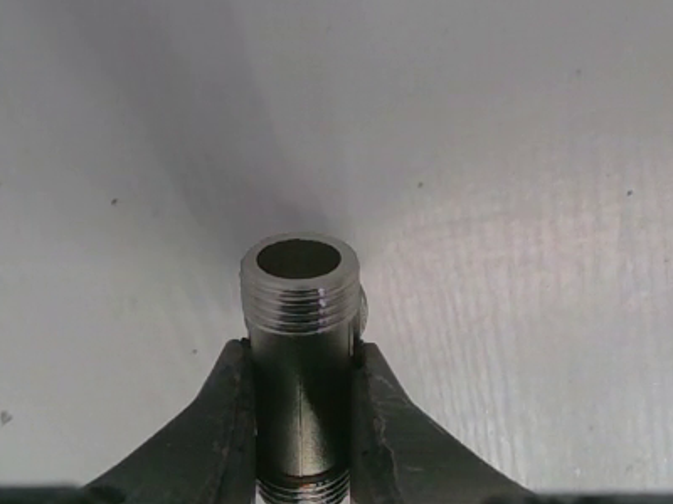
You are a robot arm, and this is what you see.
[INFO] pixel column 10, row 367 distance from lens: 18.0 cm
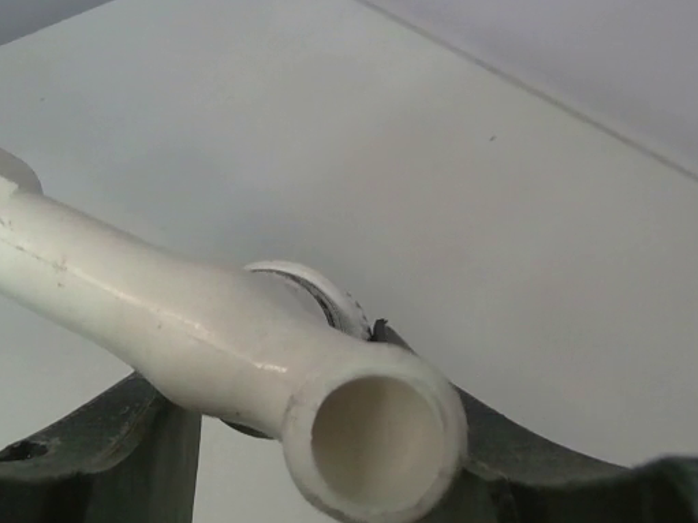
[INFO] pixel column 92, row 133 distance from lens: 54.9 cm
